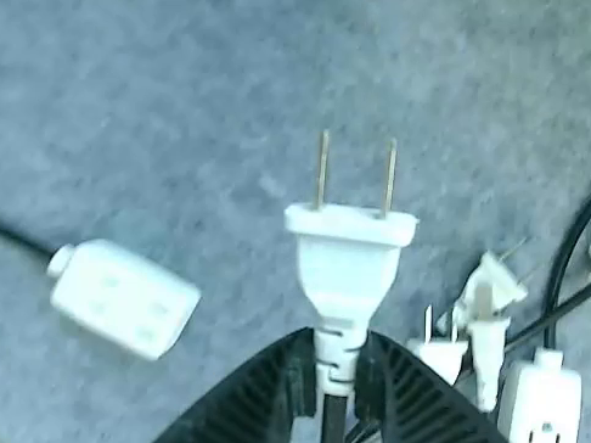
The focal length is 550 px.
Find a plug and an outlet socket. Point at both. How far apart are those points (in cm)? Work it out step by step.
Plug: at (343, 250), depth ≈ 11.6 cm
Outlet socket: at (124, 301), depth ≈ 23.5 cm
Offset in the image plane ≈ 10.3 cm
Depth offset = 23.5 - 11.6 = 11.9 cm
Straight-line distance = √(offset in the image plane² + depth offset²) = √(10.3² + 11.9²) = 15.7 cm
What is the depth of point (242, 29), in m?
0.231
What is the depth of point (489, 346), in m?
0.247
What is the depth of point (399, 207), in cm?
24.2
